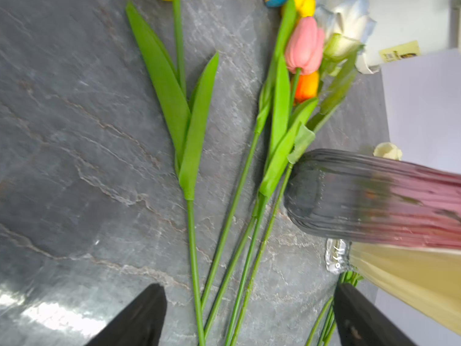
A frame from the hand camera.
The camera sees the pink tulip at pixel (303, 54) at a depth of 19.0 cm.
As the crow flies, the pink tulip at pixel (303, 54) to the orange tulip at pixel (307, 86) is 3.3 cm.
Edge to edge, the pink tulip at pixel (303, 54) spans 3.4 cm.
The distance between the lens and the orange tulip at pixel (307, 86) is 21.6 cm.
